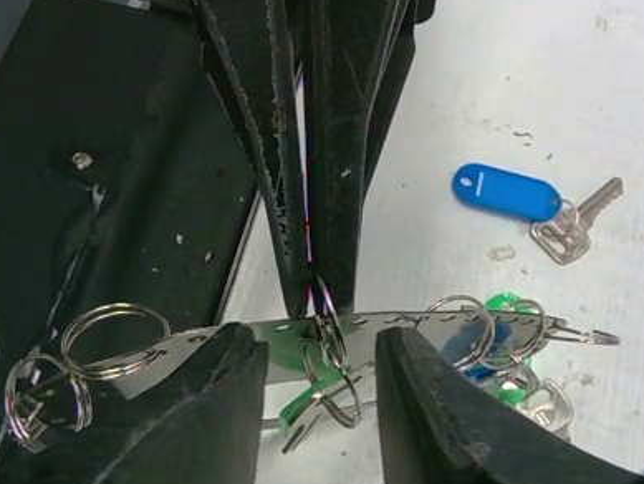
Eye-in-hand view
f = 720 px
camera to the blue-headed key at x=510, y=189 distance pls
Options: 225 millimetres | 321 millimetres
321 millimetres
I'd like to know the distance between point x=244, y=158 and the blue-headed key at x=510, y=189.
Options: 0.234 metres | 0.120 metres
0.120 metres
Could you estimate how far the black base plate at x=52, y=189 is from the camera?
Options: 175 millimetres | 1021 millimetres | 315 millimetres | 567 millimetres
315 millimetres
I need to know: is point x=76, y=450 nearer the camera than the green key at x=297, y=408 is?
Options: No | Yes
Yes
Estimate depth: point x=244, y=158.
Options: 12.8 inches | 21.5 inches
12.8 inches
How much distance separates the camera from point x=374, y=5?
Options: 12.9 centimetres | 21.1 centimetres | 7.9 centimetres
12.9 centimetres
